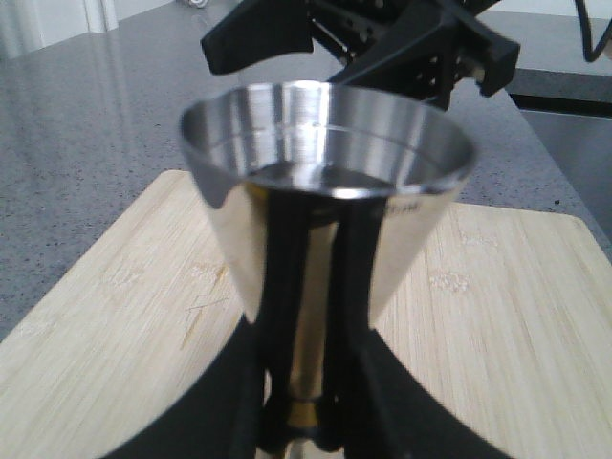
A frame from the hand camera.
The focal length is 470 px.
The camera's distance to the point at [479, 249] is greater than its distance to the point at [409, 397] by 0.195 meters.
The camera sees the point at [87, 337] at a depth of 0.199 meters.
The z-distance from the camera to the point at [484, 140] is 0.458 meters.
